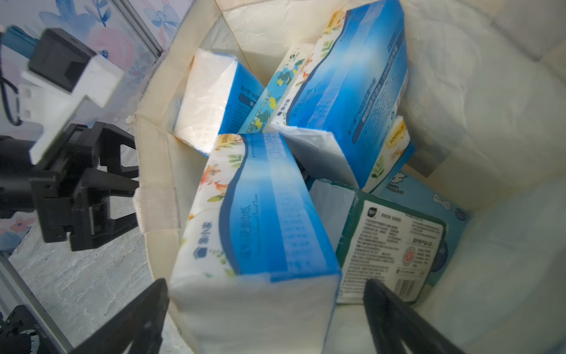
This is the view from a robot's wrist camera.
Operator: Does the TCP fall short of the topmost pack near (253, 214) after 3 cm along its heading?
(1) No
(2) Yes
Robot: 1
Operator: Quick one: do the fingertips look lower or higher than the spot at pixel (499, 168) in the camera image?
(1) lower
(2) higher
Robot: 1
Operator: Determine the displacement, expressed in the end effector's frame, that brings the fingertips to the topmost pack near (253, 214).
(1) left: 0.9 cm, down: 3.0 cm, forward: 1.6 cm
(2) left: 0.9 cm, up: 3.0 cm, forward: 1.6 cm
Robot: 2
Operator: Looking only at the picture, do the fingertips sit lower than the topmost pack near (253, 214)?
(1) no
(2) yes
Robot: 2
